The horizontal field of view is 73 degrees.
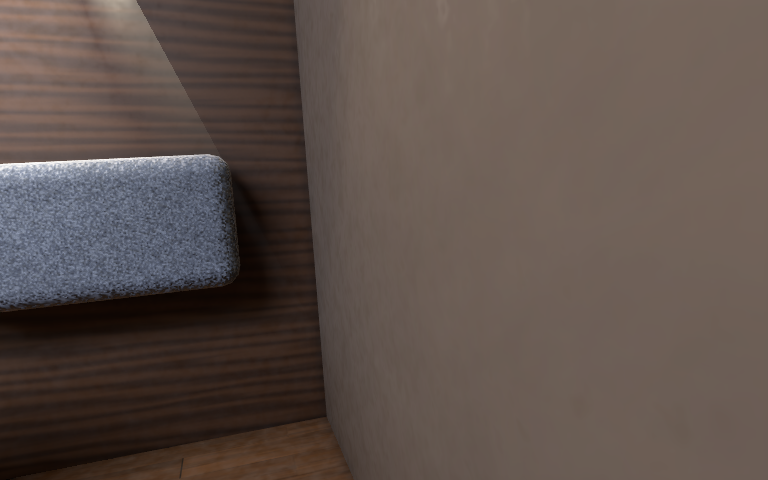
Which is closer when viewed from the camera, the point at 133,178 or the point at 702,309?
the point at 702,309

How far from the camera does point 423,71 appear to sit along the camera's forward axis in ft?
2.287

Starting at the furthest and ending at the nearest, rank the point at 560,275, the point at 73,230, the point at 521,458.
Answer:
the point at 73,230 > the point at 521,458 > the point at 560,275

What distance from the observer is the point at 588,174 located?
1.316ft

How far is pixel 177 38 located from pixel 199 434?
1.289 metres

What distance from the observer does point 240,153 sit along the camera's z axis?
1.685m

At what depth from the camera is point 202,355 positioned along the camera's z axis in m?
1.721

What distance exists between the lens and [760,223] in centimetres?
27.5

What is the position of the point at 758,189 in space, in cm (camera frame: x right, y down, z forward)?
(19.9, -2.7, 27.4)

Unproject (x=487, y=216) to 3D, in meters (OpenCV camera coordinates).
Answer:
(0.113, -0.026, 0.564)

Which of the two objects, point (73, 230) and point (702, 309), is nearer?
point (702, 309)

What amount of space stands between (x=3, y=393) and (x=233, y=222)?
0.872 metres

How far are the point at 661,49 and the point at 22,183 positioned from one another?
1.513 metres

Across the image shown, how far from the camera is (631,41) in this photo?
1.140 ft

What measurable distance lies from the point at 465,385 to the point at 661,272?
37.1 centimetres

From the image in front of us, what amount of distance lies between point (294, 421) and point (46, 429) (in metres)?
0.770

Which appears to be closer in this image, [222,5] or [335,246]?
[335,246]

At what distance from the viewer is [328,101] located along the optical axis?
51.55 inches

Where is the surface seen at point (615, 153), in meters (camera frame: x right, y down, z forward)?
(0.167, -0.062, 0.371)

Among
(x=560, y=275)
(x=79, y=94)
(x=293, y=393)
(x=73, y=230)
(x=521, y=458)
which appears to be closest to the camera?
(x=560, y=275)

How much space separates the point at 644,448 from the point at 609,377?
5.4cm

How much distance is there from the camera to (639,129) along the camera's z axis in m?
0.348

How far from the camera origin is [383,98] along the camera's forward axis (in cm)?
87.6
